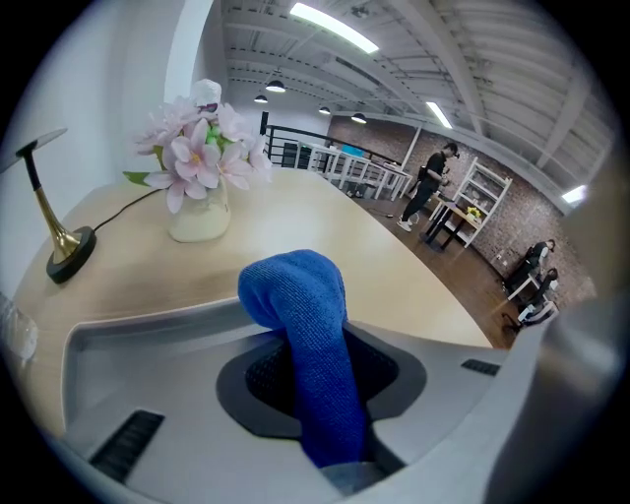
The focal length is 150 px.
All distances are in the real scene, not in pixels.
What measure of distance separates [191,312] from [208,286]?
5.3 centimetres

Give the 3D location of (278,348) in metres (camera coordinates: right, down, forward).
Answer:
(-0.021, 0.053, 0.071)

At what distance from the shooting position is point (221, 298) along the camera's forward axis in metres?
0.15

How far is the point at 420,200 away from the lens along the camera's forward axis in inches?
82.61

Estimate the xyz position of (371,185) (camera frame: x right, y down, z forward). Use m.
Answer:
(1.260, -1.497, 3.134)

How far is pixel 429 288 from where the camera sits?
24.9 cm

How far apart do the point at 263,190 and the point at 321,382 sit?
425 mm

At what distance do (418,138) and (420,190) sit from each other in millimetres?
3338

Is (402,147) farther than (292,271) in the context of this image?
Yes

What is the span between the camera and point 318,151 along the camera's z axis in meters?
2.51

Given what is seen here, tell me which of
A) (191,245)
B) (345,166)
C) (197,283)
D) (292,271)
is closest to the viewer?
(292,271)

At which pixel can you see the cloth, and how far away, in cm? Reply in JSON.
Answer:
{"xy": [300, 315], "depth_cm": 8.3}

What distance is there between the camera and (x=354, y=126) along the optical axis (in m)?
4.69

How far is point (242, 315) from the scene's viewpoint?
132 millimetres

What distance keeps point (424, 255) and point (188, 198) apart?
2.56 meters

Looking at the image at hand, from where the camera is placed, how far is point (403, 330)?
17.4cm

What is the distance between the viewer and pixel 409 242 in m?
2.13

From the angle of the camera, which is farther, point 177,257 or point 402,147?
point 402,147
